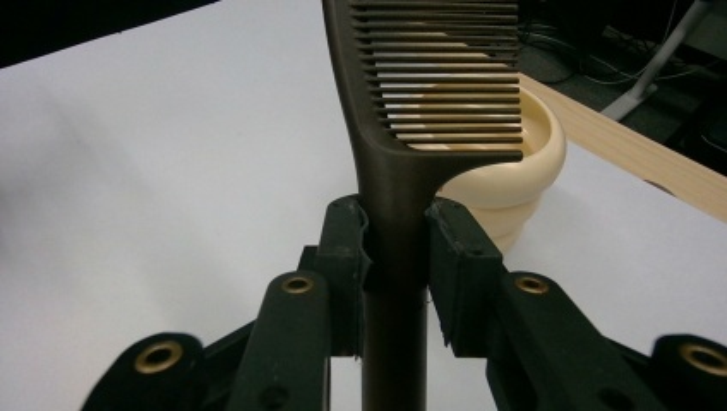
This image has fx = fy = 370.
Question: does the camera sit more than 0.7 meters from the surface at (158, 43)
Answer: No

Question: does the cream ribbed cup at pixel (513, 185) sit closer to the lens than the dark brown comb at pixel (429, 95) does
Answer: No

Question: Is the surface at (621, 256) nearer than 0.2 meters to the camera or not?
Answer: No

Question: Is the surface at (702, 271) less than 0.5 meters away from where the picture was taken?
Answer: Yes

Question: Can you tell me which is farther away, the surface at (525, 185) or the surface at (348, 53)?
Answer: surface at (525, 185)

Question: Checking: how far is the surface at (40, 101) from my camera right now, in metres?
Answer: 0.367

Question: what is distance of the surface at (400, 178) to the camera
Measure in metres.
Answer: 0.080

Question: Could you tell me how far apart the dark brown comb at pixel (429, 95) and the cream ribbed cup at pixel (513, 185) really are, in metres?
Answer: 0.137

